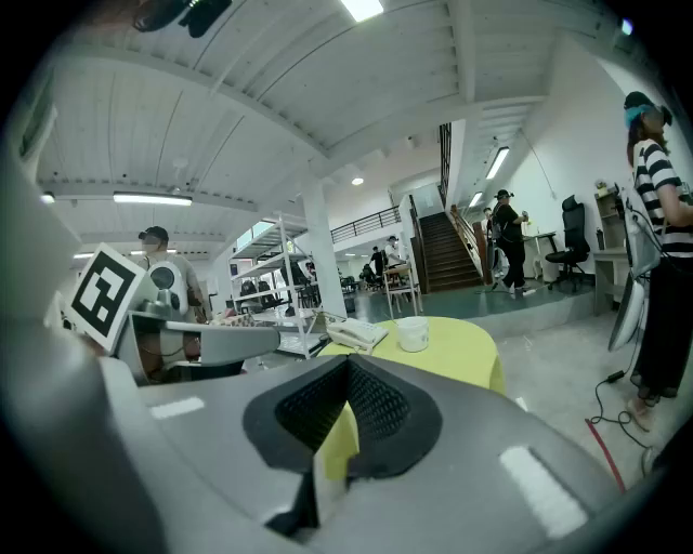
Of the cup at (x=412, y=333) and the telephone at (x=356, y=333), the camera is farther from the telephone.
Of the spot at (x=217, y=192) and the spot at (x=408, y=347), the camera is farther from the spot at (x=217, y=192).
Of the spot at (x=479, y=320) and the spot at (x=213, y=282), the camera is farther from the spot at (x=213, y=282).
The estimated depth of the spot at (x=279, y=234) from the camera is two hundred twenty-two centimetres.
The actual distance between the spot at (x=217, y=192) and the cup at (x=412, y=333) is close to three hundred thirty-six centimetres.
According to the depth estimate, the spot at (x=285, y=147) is one hundred seventy-six centimetres from the camera.
